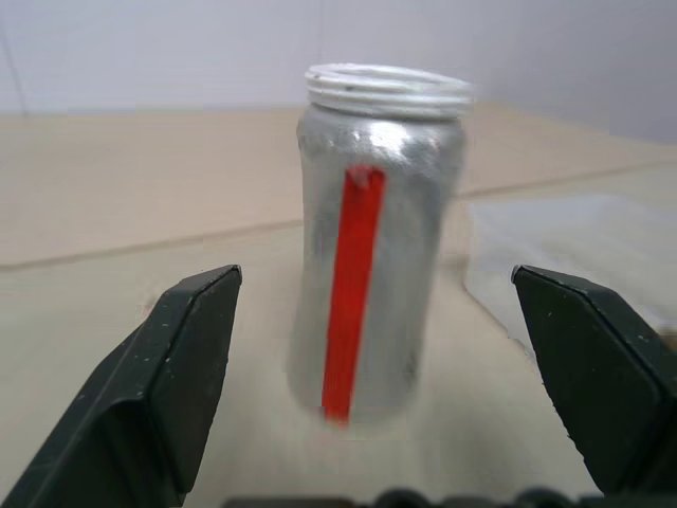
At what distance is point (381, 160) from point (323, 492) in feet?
0.32

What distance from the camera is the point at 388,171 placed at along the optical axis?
95 mm

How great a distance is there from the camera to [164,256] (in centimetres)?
23.2

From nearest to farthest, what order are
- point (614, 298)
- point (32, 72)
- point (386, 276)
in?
1. point (614, 298)
2. point (386, 276)
3. point (32, 72)

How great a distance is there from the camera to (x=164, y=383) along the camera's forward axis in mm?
62

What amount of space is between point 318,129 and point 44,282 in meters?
0.18

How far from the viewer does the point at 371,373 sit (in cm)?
13.3

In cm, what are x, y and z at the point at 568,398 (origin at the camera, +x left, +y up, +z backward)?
(-4.4, -2.7, -7.9)

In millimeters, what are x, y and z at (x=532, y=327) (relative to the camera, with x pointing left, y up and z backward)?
(-44, -16, -94)

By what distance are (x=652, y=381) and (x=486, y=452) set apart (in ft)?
0.29

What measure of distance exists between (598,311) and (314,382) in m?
0.11

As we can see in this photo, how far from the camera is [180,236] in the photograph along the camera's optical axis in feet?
0.84

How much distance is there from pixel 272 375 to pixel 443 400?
6.4 cm

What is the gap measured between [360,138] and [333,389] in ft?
0.24

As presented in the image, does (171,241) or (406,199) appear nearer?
(406,199)

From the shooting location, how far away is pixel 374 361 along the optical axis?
0.13 meters

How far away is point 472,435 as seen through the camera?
0.14 m

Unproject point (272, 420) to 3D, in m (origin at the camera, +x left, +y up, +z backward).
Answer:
(0.023, -0.057, -0.143)

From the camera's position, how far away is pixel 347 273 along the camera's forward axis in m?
0.10

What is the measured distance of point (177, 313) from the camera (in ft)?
0.23

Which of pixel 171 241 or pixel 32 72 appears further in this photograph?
pixel 32 72

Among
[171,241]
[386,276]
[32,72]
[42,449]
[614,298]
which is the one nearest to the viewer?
[42,449]

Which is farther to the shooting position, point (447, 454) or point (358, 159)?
point (447, 454)
